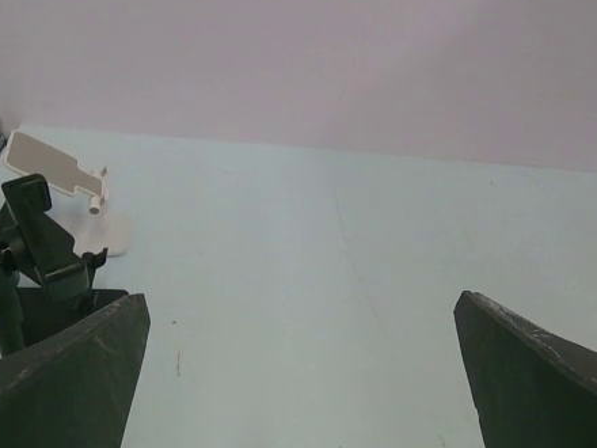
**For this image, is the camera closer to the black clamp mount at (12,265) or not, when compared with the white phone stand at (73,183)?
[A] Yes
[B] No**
[A] Yes

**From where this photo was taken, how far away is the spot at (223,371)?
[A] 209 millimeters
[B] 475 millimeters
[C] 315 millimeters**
[B] 475 millimeters

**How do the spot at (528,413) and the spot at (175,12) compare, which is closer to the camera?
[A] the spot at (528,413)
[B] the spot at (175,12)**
[A] the spot at (528,413)

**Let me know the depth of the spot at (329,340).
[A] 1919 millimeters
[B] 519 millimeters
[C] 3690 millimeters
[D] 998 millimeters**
[B] 519 millimeters

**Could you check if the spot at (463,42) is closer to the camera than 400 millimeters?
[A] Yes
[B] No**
[B] No

